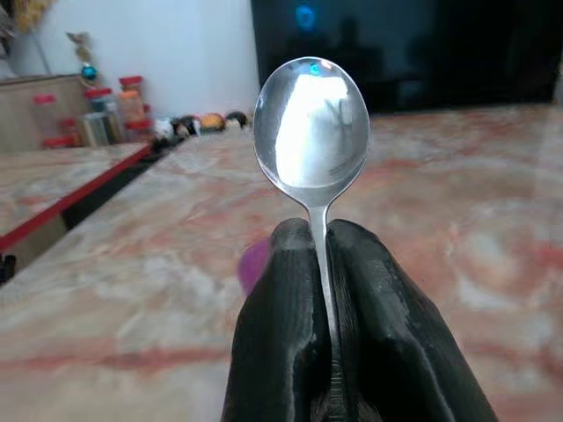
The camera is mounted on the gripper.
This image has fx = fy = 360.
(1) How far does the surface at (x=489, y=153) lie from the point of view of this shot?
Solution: Roughly 22.7 in
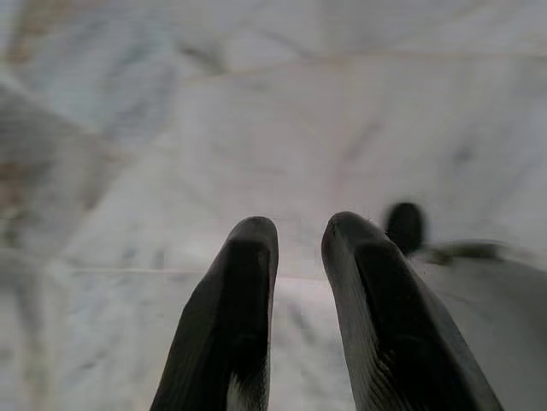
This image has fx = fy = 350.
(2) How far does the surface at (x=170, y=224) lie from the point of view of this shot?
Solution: Roughly 29.7 in
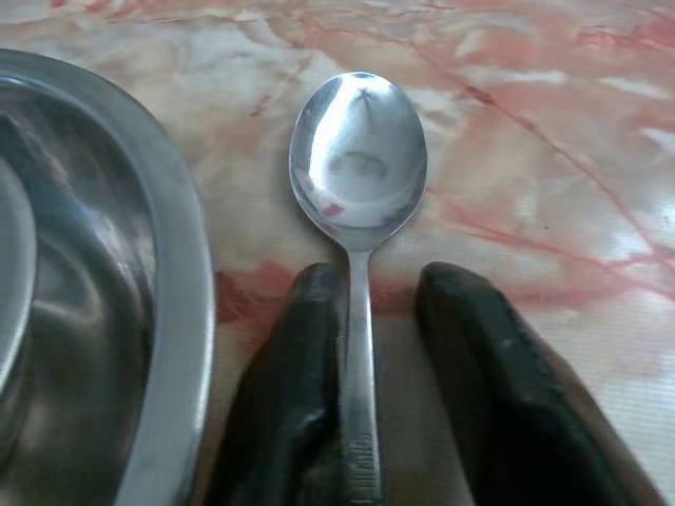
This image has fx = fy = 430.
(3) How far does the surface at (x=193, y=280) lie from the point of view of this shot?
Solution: Roughly 2.7 in
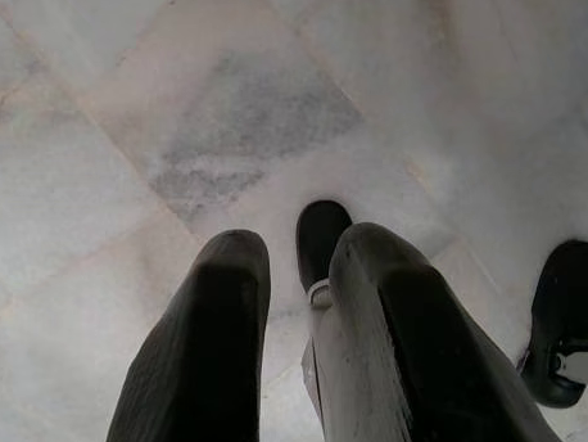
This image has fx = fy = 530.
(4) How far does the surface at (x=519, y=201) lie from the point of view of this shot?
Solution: Roughly 25.4 in
